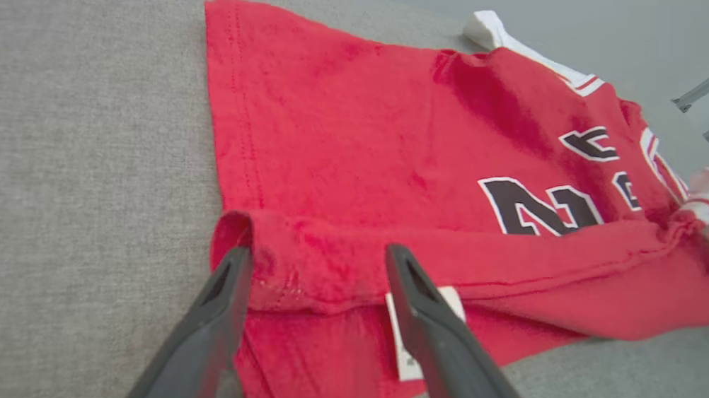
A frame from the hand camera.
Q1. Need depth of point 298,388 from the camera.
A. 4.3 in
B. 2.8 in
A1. A.

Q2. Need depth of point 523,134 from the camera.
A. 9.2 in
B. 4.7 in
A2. A.

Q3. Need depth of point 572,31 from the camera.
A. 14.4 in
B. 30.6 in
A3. B.

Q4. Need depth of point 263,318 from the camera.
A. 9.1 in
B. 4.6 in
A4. B.

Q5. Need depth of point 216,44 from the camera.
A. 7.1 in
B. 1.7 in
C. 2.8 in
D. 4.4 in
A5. A.

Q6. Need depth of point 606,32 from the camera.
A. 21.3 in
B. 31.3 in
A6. B.

